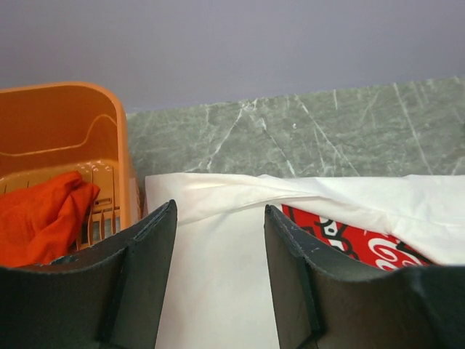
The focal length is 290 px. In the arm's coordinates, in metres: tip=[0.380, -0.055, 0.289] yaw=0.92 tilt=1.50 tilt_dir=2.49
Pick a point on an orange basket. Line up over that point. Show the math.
Orange basket: at (62, 127)
Spot straight below the gripper: (219, 311)
Offset right in the picture ≈ -0.230 m
Offset up in the picture ≈ 0.210 m
Picture right, in the arm's axes = (cos(yaw), sin(yaw)) = (cos(0.92), sin(0.92)) = (0.606, 0.796)
Picture up, in the arm's axes = (-sin(yaw), cos(yaw)) = (-0.796, 0.606)
Move = offset right × picture right + offset up × picture up = -0.230 × (0.606, 0.796) + 0.210 × (-0.796, 0.606) = (-0.307, -0.056) m
Goal = tip + move = (0.380, -0.055) + (-0.307, -0.056) = (0.073, -0.111) m
Length of the move = √((-0.307)² + (-0.056)²) = 0.312 m
Lined up already (within 0.02 m)? 0.312 ≥ 0.02, so no
